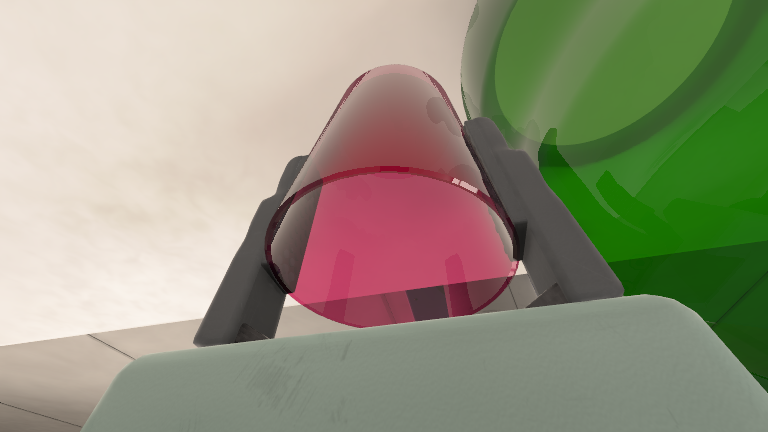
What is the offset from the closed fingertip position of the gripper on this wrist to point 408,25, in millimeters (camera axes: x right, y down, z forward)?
(12, -78, 36)

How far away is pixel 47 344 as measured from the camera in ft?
4.372

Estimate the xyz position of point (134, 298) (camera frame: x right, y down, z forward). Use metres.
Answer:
(-0.294, 0.097, 0.349)

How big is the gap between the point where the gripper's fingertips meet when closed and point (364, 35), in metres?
0.085

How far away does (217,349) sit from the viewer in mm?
47

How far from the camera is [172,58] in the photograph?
0.178 meters

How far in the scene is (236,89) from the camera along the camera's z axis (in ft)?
0.625

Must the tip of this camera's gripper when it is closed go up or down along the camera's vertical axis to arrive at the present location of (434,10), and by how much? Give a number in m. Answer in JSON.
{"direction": "up", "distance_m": 0.083}

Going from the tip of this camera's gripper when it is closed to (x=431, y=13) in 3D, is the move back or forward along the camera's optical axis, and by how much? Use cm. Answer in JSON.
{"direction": "forward", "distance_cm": 3.2}

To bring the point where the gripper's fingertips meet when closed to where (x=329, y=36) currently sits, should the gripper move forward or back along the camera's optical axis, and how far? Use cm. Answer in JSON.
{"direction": "forward", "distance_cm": 4.0}

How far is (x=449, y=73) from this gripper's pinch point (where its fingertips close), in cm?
8.8

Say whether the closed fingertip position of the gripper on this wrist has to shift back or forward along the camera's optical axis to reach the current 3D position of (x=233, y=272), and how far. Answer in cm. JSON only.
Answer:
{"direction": "back", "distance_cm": 5.0}

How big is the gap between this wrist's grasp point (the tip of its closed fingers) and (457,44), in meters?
0.092

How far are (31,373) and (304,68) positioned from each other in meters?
2.437

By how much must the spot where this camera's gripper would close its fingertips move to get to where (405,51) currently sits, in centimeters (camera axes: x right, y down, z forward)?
(1.1, -6.8, 4.5)

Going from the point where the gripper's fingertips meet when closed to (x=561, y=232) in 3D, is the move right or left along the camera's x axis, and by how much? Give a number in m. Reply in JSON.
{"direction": "right", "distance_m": 0.038}

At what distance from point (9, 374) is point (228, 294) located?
256.7cm

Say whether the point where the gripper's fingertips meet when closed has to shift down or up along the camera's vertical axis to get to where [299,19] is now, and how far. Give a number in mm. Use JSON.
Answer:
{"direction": "up", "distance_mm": 80}

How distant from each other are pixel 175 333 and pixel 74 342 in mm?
494

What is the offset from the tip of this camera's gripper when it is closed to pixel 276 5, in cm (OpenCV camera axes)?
(-6.0, -8.5, 3.0)
